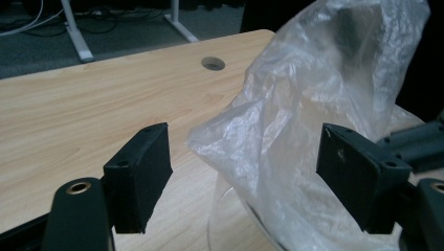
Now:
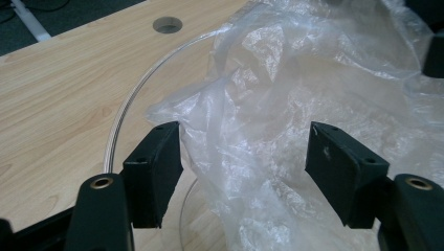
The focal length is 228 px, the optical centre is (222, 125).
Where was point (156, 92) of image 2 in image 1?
[199, 114]
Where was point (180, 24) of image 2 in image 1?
[223, 65]
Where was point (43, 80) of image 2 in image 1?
[110, 87]
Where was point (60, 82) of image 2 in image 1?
[123, 91]
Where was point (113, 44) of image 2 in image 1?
[168, 70]
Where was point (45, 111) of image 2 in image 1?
[109, 112]
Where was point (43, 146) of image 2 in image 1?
[105, 139]
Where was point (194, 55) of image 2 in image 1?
[232, 91]
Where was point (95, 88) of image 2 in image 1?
[151, 102]
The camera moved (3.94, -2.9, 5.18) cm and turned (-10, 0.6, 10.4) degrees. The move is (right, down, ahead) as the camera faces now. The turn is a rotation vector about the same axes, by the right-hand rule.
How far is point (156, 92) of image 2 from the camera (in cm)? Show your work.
Same point in image 1: (199, 114)
Lens distortion: small
Corrected for the turn = (199, 114) rotated by (10, -0.6, -10.4) degrees = (191, 78)
Parallax in x = 191 − 156 = 35 px
Pixels from centre = 191 − 222 = -31 px
Depth = (focal length × move right − pixels from centre × move ahead) / parallax = (228 × 3.94 − (-31) × 5.18) / 35 = (898.32 − (-160.58)) / 35 = 1058.9 / 35 = 30.3 cm
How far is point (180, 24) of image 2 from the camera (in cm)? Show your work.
Same point in image 1: (223, 65)
Lens distortion: small
Corrected for the turn = (223, 65) rotated by (10, -0.6, -10.4) degrees = (205, 21)
Parallax in x = 205 − 180 = 25 px
Pixels from centre = 205 − 222 = -17 px
Depth = (focal length × move right − pixels from centre × move ahead) / parallax = (228 × 3.94 − (-17) × 5.18) / 25 = (898.32 − (-88.06)) / 25 = 986.38 / 25 = 39.5 cm
